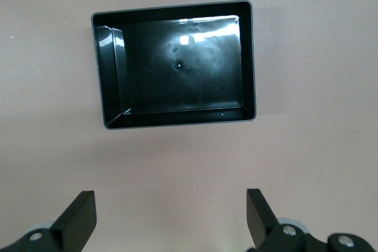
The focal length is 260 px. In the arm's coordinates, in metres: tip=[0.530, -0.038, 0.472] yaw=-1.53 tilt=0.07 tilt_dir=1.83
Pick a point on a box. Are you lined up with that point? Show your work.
Box: at (249, 60)
Where the gripper would land: (195, 99)
Gap right in the picture: about 0.118 m
Gap up in the picture: about 0.093 m
Picture right, in the arm's axes = (cos(yaw), sin(yaw)) = (cos(-1.53), sin(-1.53)) = (0.041, -0.999)
Picture up, in the arm's axes = (-sin(yaw), cos(yaw)) = (0.999, 0.041)
Move = gap right * picture right + gap up * picture up = 0.118 * (0.041, -0.999) + 0.093 * (0.999, 0.041) = (0.098, -0.114) m
Target = tip + move = (0.530, -0.038) + (0.098, -0.114) = (0.628, -0.152) m
Length of the move = sqrt(0.098^2 + (-0.114)^2) = 0.150 m
Lined up (within 0.02 m)? 0.150 >= 0.02, so no
